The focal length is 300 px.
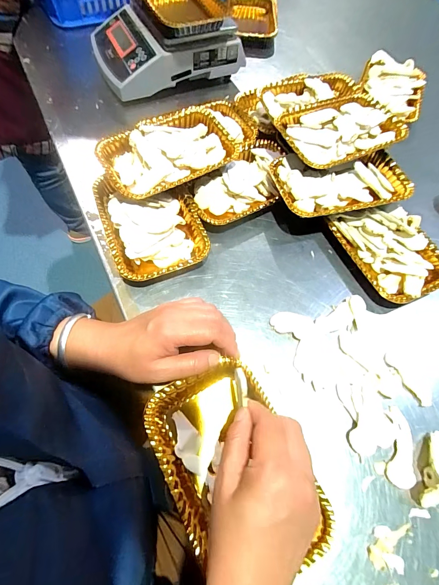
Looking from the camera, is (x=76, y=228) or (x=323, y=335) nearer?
(x=323, y=335)

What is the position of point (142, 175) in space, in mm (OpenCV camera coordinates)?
(-105, -160, 407)

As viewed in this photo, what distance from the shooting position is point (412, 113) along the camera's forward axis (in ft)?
1.88

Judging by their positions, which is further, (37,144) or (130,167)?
(37,144)

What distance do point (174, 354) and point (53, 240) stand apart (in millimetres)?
1212

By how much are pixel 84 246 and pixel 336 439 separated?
121.4cm

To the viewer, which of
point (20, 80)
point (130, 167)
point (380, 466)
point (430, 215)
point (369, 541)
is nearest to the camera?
point (369, 541)

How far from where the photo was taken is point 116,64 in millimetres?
510

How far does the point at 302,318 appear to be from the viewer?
1.218 feet

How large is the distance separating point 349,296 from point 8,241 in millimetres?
1403

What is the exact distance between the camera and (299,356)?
0.35 m

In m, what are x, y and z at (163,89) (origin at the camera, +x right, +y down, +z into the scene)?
(-0.101, -0.365, 0.536)

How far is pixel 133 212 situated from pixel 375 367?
0.36 metres

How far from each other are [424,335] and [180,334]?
1.053 feet

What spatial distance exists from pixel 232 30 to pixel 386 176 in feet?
1.21

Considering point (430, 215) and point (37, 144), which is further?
point (37, 144)

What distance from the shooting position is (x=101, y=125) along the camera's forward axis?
0.50 metres

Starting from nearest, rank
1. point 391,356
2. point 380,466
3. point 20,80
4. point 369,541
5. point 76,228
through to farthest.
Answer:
1. point 369,541
2. point 380,466
3. point 391,356
4. point 20,80
5. point 76,228

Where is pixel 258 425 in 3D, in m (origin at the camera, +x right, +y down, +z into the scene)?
(0.033, 0.110, 0.246)

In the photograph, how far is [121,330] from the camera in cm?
30.5

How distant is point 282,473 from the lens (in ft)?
0.68

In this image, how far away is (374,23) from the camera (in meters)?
0.87

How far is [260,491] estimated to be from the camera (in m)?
0.20
